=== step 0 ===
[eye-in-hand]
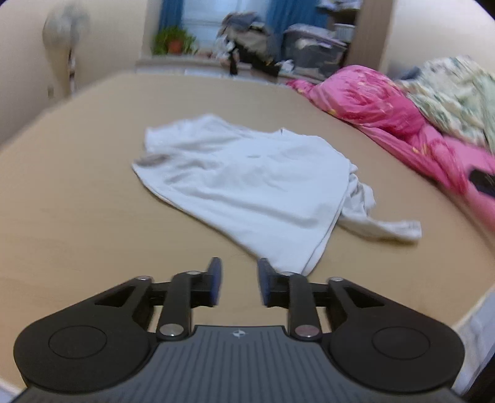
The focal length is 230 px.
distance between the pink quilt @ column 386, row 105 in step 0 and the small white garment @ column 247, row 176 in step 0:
35 inches
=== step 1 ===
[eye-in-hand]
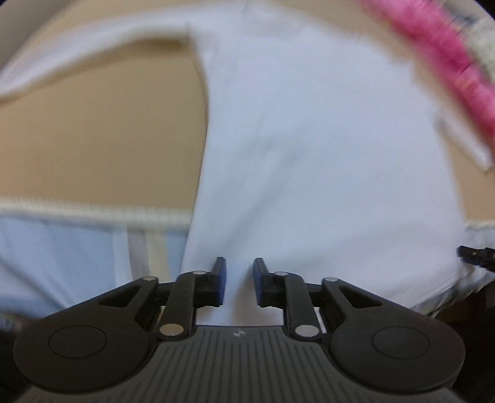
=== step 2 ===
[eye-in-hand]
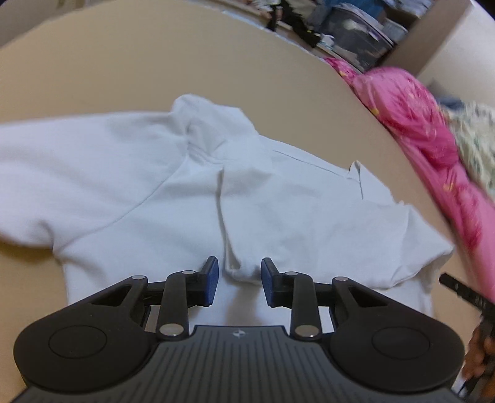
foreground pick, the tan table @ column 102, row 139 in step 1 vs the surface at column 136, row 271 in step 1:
the surface at column 136, row 271 in step 1
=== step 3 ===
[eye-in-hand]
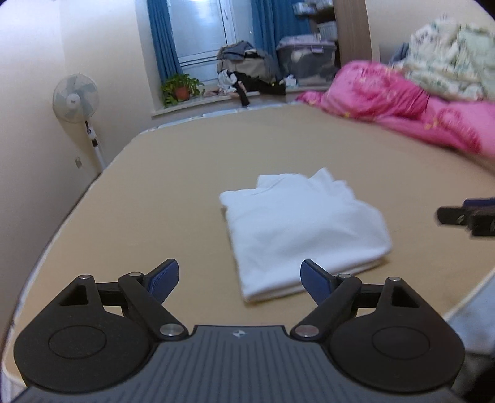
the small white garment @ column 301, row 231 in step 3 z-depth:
14 inches
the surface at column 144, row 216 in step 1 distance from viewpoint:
7 inches
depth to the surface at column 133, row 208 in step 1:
7 inches
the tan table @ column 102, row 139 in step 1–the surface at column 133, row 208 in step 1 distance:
3 inches
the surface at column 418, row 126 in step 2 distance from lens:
29 inches
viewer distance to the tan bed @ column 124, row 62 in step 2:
11 inches
